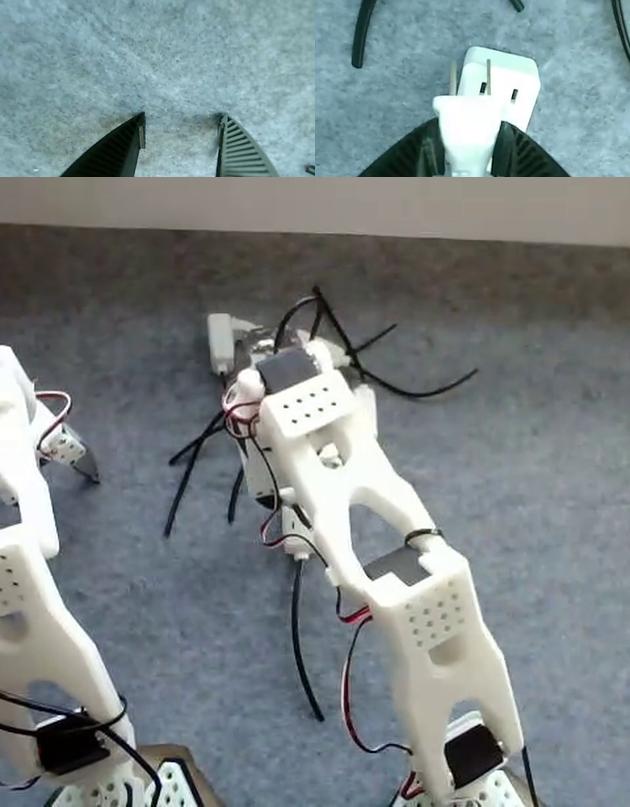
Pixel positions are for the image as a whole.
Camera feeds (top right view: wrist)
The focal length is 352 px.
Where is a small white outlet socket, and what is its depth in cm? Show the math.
Position in the image: (507, 77)
Edge pixels: (461, 73), (536, 97)
Size in the image = sqrt((536 - 461)^2 + (97 - 73)^2) = 79 px
Actual size ≈ 3.0 cm
Depth = focal length * actual size / size in the image = 352 * 3.0 / 79 = 13.4 cm
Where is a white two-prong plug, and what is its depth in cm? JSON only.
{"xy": [465, 114], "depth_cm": 12.0}
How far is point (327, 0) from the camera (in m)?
0.131
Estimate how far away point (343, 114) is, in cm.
15.5
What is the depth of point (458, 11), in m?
0.132
